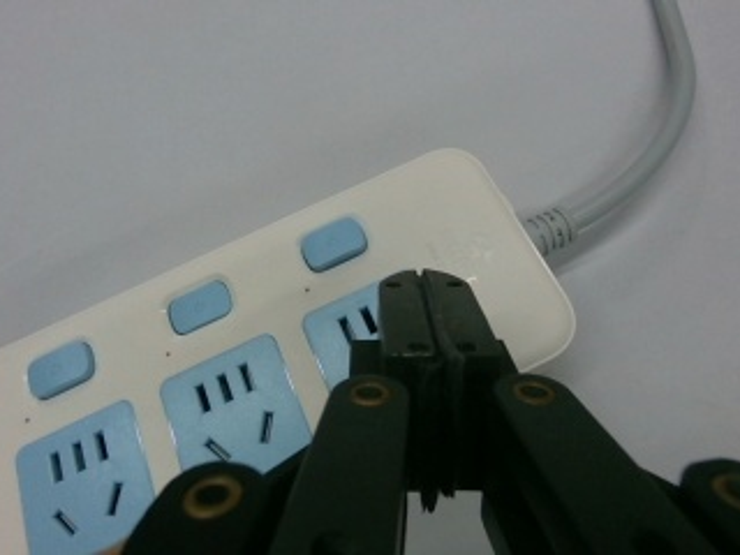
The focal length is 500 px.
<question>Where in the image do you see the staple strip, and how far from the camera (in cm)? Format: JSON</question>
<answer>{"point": null, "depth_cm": null}</answer>
